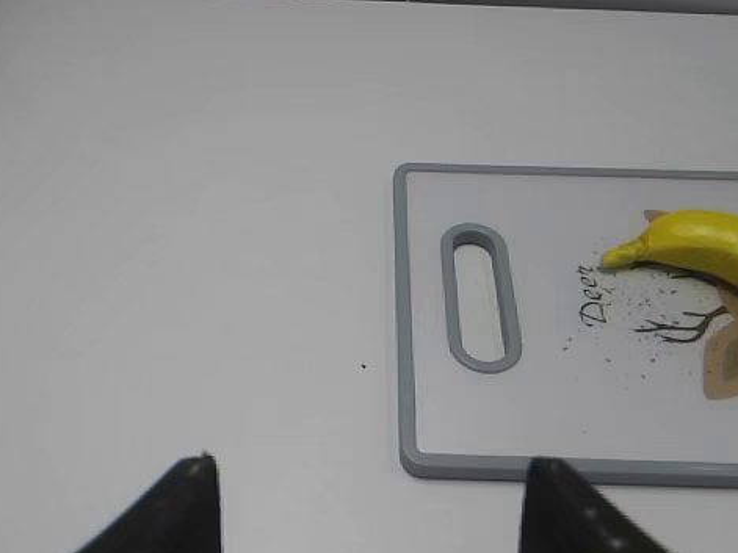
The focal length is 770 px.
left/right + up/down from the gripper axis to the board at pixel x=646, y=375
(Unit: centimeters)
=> Move 15.0 cm right and 10.3 cm down.
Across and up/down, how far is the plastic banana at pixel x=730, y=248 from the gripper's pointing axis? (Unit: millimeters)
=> Shift 205 mm right and 46 mm down.
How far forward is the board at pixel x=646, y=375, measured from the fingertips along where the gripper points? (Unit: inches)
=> About 10.7 in, forward only.
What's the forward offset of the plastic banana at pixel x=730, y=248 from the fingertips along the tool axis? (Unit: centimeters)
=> Something like 31.8 cm.
